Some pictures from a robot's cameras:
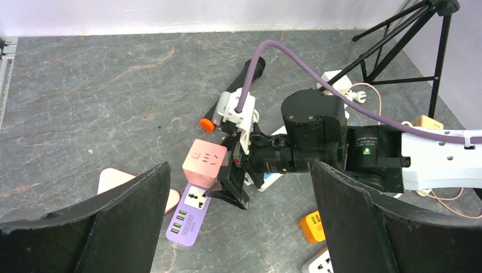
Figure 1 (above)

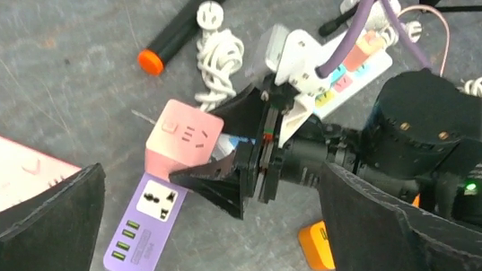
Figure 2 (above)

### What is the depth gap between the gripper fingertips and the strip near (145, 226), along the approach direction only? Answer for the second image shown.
About 8.5 centimeters.

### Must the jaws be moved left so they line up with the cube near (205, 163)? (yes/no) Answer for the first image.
Yes.

